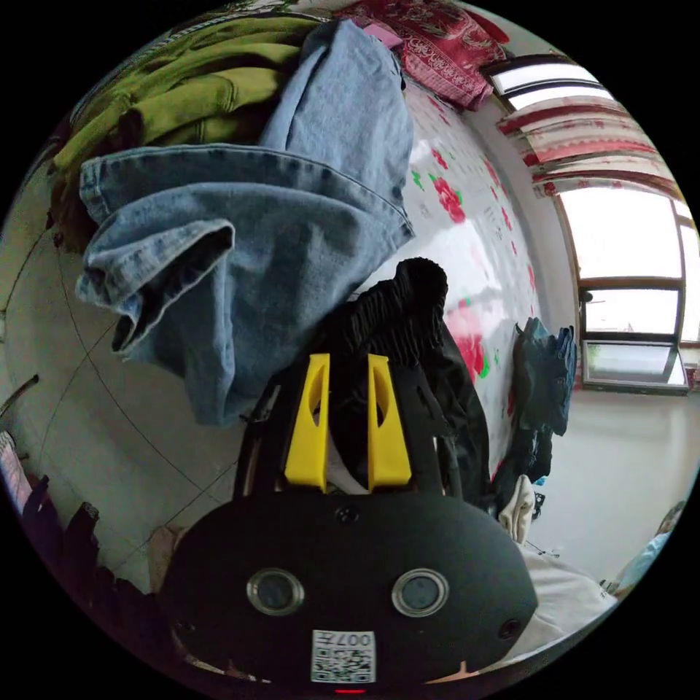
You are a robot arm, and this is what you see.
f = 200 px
<question>What distance separates the spot at pixel (x=234, y=195) from the camera? Use centimetres.</question>
<answer>Estimated at 8.9 cm.</answer>
<question>How far does the camera sit from the spot at pixel (x=309, y=233)? Use centimetres.</question>
<answer>It's 14.6 cm away.</answer>
<question>How far away from the viewer does the spot at pixel (x=286, y=185) sit? Use centimetres.</question>
<answer>It's about 11.8 cm away.</answer>
<question>camera to the spot at pixel (x=343, y=203) distance pls
Use centimetres.</question>
<answer>About 13.7 cm from the camera.</answer>
<question>57 cm: is the spot at pixel (x=512, y=361) farther than that from the camera? Write 1 for yes and 0 for no.</question>
<answer>1</answer>
<question>Distance of the spot at pixel (x=477, y=407) from the lens? Use centimetres.</question>
<answer>That's 41.9 cm.</answer>
<question>Depth estimate for the spot at pixel (x=289, y=322), please. Use centimetres.</question>
<answer>Approximately 17.3 cm.</answer>
<question>How distant is the spot at pixel (x=477, y=407) from the spot at pixel (x=289, y=322)? Use centimetres.</question>
<answer>~45.3 cm</answer>
